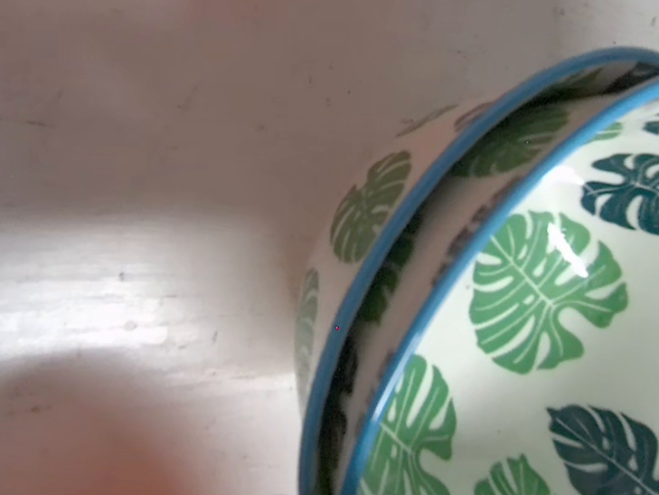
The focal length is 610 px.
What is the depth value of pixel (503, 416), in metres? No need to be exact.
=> about 0.17 m
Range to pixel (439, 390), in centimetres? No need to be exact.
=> about 16 cm
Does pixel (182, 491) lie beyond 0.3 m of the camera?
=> no
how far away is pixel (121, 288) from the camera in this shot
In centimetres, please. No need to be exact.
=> about 13 cm
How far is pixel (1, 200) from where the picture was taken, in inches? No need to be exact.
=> about 4 in
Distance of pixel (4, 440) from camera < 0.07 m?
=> no
